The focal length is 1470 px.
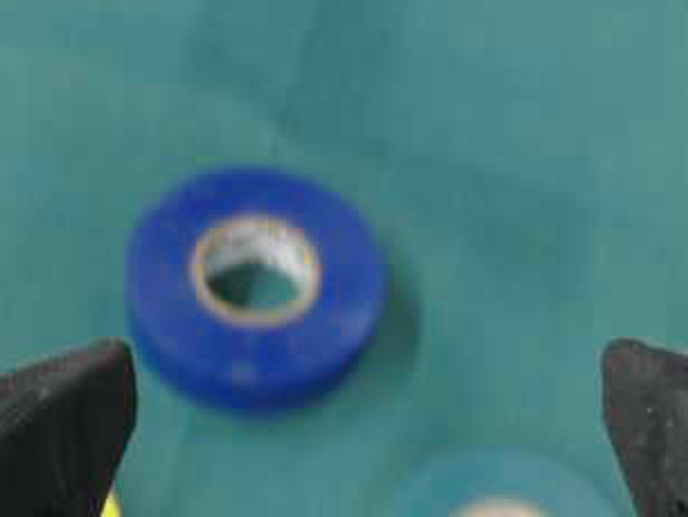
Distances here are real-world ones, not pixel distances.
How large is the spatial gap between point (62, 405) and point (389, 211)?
32.5 cm

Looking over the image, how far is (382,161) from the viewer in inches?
18.18

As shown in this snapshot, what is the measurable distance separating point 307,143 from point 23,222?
9.1 cm

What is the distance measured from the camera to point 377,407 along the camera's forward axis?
411 mm

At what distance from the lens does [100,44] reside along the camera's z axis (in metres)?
0.474

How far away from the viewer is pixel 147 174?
448 mm

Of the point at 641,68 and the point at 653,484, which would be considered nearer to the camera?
the point at 653,484

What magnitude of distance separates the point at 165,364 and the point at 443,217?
10.4 cm

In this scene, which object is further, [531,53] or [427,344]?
[531,53]

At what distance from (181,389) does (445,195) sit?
0.108m

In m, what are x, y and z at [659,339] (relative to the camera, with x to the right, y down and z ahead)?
(0.095, 0.024, 0.436)

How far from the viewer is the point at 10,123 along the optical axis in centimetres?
45.2

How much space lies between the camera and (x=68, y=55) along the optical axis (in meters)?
0.470

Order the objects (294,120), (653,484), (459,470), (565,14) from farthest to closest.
(565,14) → (294,120) → (459,470) → (653,484)

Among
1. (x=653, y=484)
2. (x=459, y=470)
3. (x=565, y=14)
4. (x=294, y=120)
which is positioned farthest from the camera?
(x=565, y=14)

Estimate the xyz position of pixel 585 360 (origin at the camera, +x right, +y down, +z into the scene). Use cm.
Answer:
(7.1, 3.0, 42.9)

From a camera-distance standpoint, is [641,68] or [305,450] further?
[641,68]

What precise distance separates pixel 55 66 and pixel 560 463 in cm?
20.0

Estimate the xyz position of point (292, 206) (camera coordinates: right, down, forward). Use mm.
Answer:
(-15, -15, 428)

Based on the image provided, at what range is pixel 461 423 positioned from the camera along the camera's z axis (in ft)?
1.350

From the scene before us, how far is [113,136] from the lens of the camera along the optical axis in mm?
454

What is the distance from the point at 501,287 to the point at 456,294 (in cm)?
1.4

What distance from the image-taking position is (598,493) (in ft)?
1.324
